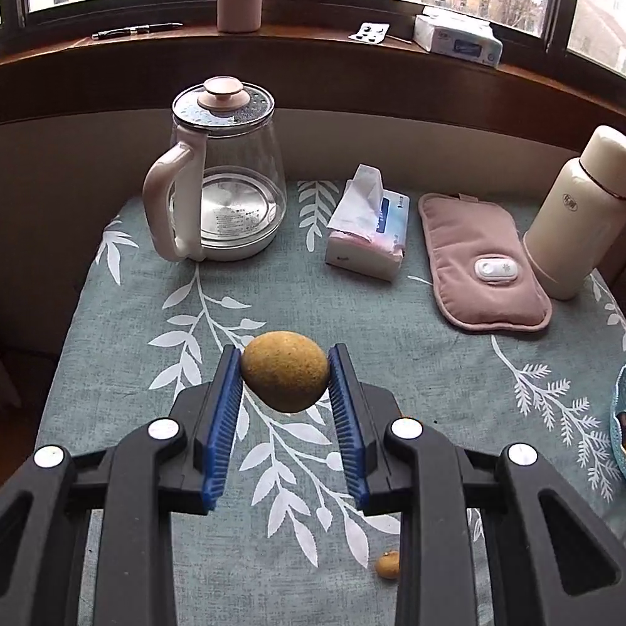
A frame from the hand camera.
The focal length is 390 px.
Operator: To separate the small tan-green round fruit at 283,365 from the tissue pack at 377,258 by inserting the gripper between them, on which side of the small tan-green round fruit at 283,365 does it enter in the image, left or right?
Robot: right
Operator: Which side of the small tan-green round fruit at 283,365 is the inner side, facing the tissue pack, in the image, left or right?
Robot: right
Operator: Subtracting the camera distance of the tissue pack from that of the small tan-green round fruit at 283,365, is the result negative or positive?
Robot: negative
